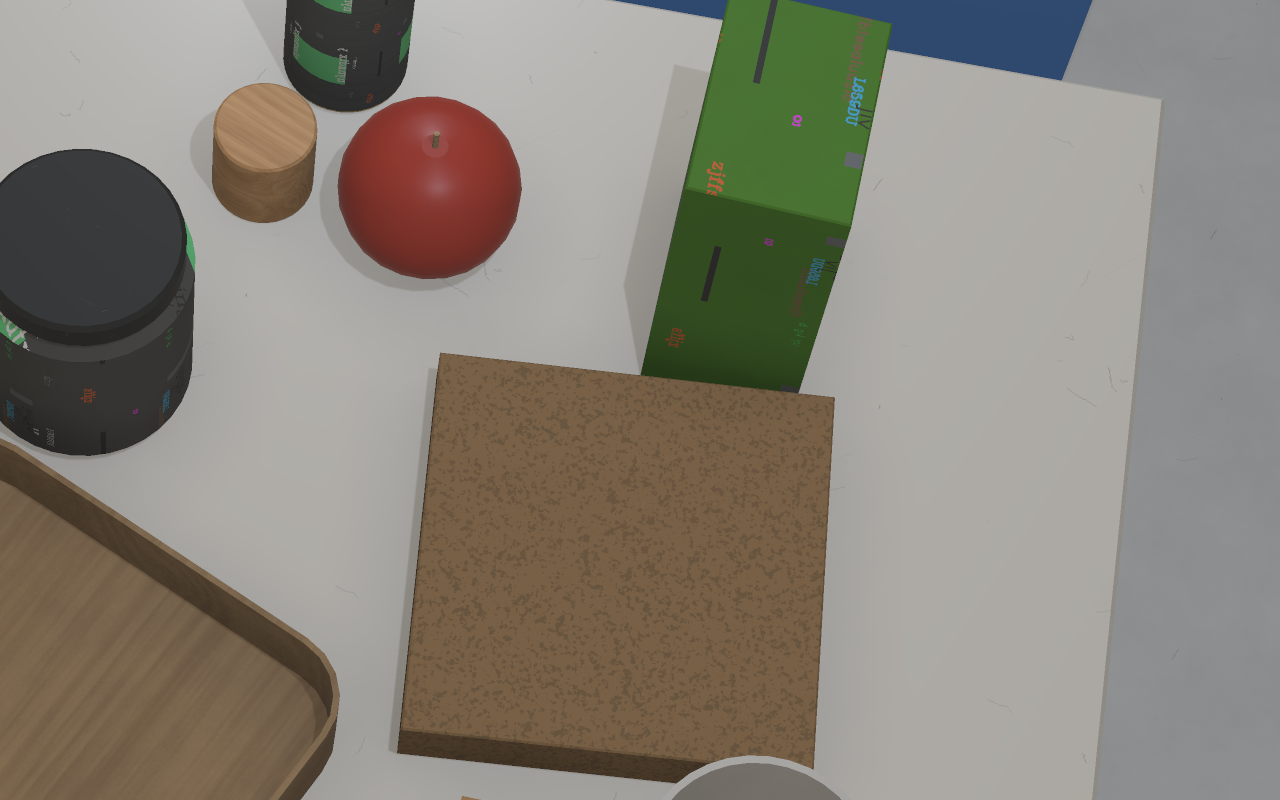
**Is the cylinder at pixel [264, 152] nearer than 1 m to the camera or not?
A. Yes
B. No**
B

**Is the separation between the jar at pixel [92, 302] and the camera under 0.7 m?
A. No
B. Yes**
A

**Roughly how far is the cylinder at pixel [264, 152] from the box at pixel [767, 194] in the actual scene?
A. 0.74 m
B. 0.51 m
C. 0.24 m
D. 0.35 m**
C

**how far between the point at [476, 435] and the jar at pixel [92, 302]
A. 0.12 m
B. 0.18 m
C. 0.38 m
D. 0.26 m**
B

